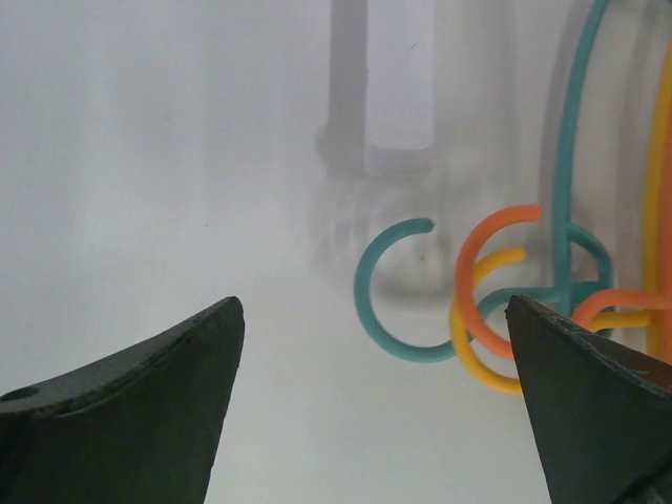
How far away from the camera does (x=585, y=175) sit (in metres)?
0.207

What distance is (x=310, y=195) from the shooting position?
0.215 meters

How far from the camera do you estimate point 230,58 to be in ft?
0.725

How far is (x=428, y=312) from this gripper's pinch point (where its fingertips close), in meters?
0.068

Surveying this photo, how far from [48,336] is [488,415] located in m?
0.205

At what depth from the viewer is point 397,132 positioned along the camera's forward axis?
21.1 centimetres

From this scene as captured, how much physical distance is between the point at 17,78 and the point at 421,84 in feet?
0.623

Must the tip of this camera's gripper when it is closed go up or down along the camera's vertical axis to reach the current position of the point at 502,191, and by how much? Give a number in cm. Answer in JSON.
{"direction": "up", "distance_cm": 4.7}

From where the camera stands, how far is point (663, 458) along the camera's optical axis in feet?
0.208

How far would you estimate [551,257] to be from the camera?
20.5cm

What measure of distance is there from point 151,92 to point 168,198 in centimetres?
5.1

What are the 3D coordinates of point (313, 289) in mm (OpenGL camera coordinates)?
(-10, -17, -212)

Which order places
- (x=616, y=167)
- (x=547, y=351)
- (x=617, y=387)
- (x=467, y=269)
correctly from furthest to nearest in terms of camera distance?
(x=616, y=167)
(x=467, y=269)
(x=547, y=351)
(x=617, y=387)

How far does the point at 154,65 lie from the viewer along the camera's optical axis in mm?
223

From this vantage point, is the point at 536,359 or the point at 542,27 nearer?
the point at 536,359

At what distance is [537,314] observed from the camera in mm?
119

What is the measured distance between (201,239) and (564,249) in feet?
0.551

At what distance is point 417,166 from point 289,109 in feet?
0.219

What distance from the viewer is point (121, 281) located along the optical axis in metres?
0.217

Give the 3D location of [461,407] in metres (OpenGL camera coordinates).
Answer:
(0.059, -0.073, -0.205)

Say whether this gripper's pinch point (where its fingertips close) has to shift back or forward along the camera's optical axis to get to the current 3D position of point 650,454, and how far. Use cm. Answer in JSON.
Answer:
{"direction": "back", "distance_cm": 8.2}

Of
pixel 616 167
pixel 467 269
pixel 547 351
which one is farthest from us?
pixel 616 167

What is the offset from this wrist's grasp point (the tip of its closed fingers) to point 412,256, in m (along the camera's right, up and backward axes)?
(0.023, 0.016, -0.061)

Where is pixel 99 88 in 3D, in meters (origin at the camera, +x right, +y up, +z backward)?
(-0.111, 0.077, -0.224)

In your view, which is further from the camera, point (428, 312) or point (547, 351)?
point (428, 312)

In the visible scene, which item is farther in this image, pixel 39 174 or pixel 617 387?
pixel 39 174

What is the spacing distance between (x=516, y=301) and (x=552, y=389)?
3.6 cm
